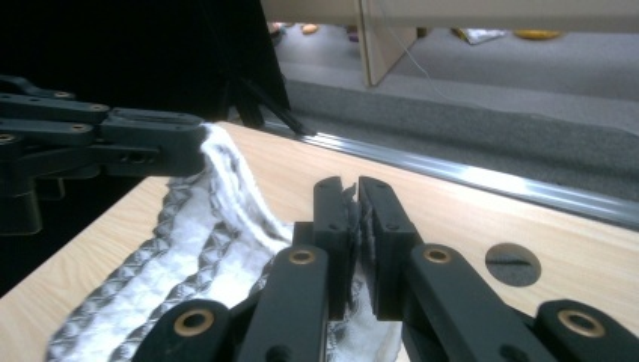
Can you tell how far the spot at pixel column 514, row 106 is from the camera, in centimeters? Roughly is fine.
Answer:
139 centimeters
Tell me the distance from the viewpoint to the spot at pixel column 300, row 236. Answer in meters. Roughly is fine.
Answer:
0.09 meters
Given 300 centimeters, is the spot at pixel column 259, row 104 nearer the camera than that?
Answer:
yes
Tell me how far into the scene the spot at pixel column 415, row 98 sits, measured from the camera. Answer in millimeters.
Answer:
1567 millimeters
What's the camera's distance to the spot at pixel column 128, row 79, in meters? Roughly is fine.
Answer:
1.09 meters
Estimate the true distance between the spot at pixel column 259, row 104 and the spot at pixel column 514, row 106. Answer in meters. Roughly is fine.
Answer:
1.13 meters
